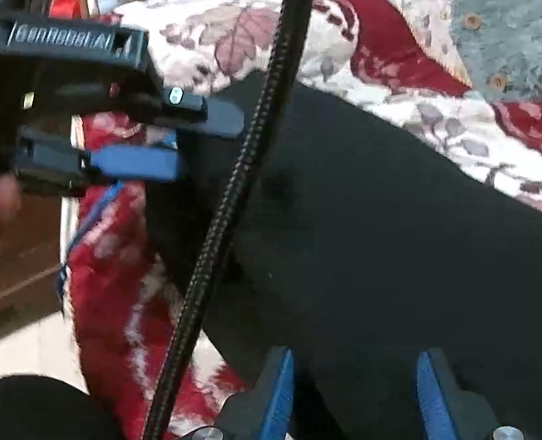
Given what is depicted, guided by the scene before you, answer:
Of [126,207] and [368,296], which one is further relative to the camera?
[126,207]

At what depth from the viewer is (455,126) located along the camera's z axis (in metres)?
0.31

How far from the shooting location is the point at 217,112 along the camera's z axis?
0.19 m

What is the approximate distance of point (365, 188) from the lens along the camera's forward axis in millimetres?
171

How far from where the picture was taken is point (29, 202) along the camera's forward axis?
2.307ft

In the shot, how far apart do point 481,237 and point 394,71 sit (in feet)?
1.55

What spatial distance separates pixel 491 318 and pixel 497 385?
2.4 centimetres

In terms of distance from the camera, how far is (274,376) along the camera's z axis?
0.10 metres

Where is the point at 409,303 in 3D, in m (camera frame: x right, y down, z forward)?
(0.047, 0.029, 0.132)

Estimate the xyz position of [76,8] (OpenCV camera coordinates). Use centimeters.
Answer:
(-75.3, -77.7, 124.8)

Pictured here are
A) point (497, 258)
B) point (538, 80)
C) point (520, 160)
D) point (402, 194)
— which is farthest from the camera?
point (538, 80)

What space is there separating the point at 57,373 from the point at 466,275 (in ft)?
2.68

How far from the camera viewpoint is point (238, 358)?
0.493 ft

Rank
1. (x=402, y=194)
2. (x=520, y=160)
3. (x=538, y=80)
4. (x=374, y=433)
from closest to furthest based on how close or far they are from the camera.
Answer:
(x=374, y=433), (x=402, y=194), (x=520, y=160), (x=538, y=80)

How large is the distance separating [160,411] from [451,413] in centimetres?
6.0

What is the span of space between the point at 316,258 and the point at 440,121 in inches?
8.54

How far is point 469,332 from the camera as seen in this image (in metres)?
0.12

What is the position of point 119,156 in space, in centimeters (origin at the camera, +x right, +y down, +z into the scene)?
(-8.2, -3.4, 20.8)

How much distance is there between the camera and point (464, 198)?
16.1 centimetres

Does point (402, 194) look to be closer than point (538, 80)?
Yes

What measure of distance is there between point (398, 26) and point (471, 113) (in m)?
0.34

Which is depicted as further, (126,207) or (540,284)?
(126,207)

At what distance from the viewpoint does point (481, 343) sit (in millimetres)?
116
